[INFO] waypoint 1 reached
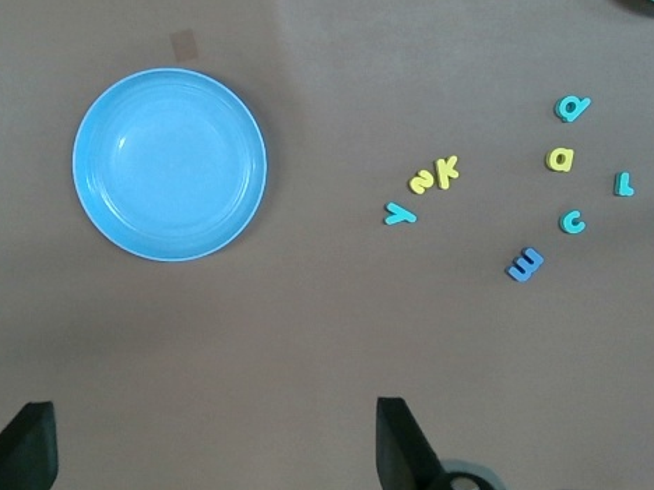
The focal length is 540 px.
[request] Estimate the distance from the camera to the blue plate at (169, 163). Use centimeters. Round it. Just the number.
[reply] 57
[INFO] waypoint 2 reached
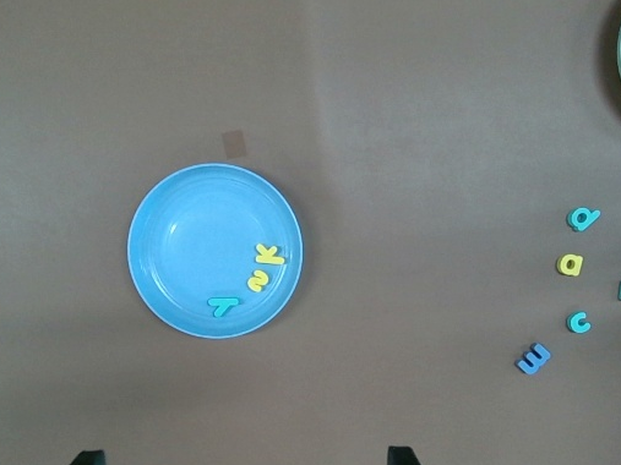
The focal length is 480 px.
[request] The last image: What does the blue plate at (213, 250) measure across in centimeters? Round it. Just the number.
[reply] 20
